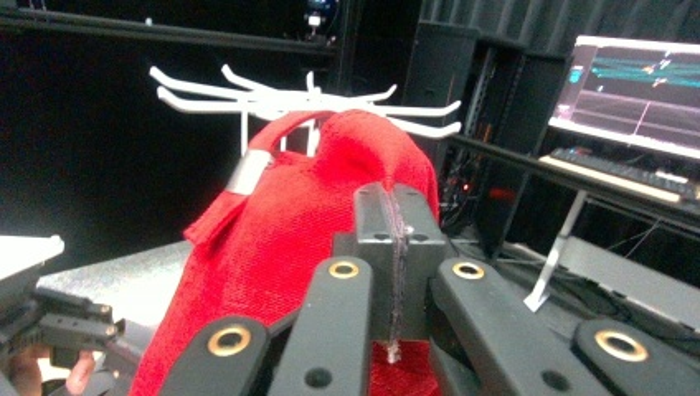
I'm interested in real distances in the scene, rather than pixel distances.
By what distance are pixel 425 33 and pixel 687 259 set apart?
1.564 metres

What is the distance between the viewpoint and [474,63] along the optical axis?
1855mm

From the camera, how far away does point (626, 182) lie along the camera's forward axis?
1.180m

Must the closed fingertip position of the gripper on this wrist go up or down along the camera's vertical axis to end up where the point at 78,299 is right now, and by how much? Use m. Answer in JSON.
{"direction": "down", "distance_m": 0.069}

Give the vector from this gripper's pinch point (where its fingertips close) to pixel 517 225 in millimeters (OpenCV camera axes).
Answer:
(1023, 153, 2067)

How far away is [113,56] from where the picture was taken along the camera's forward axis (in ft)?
3.486

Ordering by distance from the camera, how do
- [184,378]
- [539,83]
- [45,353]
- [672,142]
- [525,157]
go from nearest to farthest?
[184,378], [45,353], [525,157], [672,142], [539,83]

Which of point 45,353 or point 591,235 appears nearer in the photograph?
point 45,353

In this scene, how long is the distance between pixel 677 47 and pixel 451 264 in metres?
1.681

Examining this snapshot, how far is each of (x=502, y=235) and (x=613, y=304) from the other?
2.340 feet

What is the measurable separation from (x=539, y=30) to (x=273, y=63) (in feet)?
4.708

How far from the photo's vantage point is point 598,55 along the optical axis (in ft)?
4.468

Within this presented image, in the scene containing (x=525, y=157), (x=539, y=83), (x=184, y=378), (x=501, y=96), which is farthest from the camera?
(x=501, y=96)

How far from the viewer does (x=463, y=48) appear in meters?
1.497

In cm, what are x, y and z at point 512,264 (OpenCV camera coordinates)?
(92.9, 37.4, 202.1)

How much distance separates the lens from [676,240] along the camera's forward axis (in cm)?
161.8

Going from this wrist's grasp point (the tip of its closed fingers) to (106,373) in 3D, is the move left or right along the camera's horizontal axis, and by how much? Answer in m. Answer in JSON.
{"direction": "left", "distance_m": 0.321}

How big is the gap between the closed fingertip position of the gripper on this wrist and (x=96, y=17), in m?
1.195

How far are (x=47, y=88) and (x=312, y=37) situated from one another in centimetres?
92.5

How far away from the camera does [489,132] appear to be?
2076 millimetres

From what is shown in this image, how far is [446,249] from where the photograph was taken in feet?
0.259

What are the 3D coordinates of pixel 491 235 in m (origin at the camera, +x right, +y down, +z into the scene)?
(0.747, 0.190, 1.872)

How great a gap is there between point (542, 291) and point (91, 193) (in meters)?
1.875

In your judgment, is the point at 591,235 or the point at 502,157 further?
the point at 591,235

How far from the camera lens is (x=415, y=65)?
1658mm

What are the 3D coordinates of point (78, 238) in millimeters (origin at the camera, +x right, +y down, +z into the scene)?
(-902, 132, 1186)

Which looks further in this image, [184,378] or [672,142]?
[672,142]
